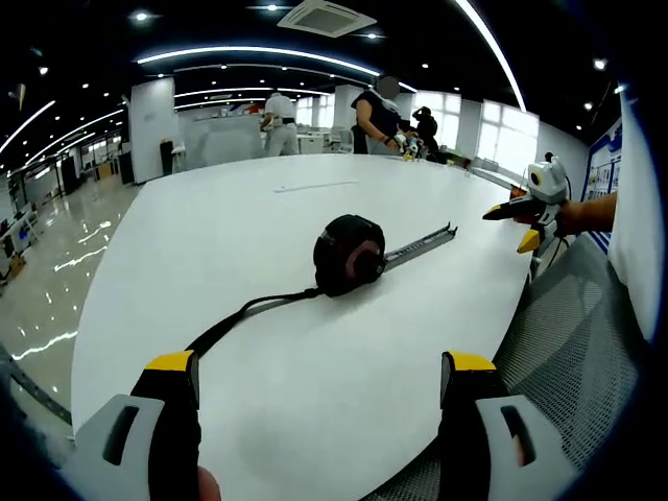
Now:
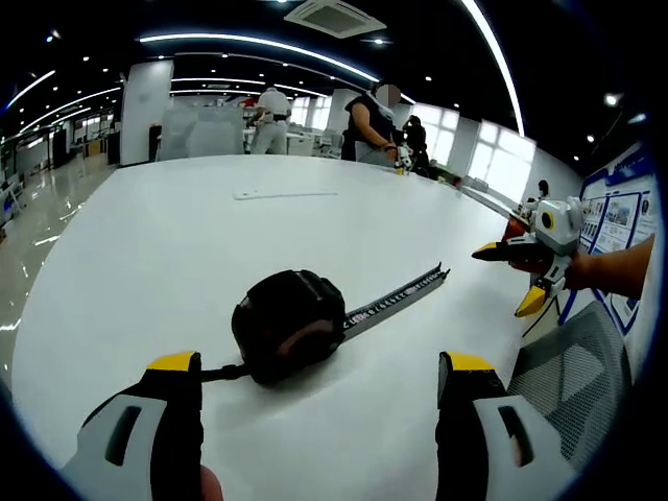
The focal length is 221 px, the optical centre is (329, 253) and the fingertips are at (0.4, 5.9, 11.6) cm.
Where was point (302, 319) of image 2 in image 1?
[362, 238]
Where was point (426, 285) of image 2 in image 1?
[439, 238]
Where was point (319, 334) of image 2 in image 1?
[371, 254]
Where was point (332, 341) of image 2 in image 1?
[378, 264]
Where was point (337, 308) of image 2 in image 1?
[380, 237]
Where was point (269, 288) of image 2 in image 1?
[338, 224]
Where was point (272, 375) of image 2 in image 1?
[341, 286]
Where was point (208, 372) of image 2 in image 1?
[291, 295]
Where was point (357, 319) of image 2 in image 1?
[391, 258]
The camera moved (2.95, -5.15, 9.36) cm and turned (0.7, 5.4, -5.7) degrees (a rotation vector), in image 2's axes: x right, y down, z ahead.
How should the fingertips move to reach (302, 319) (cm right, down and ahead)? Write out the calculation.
In image 1: (362, 238)
Lens distortion: small
Corrected for the turn = (362, 238) rotated by (-0.7, -5.4, 5.7) degrees = (342, 243)
Parallax in y = 243 - 319 = -76 px
Pixels from centre = 243 - 253 = -10 px
Depth = (focal length × move down - pixels from centre × move ahead) / parallax = (221 × (-5.15) - (-10) × 9.36) / (-76) = (-1138.15 - (-93.6)) / (-76) = -1044.55 / (-76) = 13.7 cm
Right of the camera ≈ -1.7 cm
Down from the camera ≈ 4.3 cm
Offset = (right, down, depth) - fingertips = (-1.7, 4.3, 13.7) - (0.4, 5.9, 11.6) = (-2.1, -1.6, 2.1) cm
If I closed now, would that point be between the fingertips? no
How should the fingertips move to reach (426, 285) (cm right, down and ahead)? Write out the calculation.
In image 1: (439, 238)
Lens distortion: too large to triangulate
Estimated depth ≈ 30.7 cm
Right of the camera ≈ 14.6 cm
Down from the camera ≈ 4.8 cm
Offset = (right, down, depth) - fingertips = (14.6, 4.8, 30.7) - (0.4, 5.9, 11.6) = (14.2, -1.1, 19.1) cm
If I closed now, would that point be between the fingertips? no
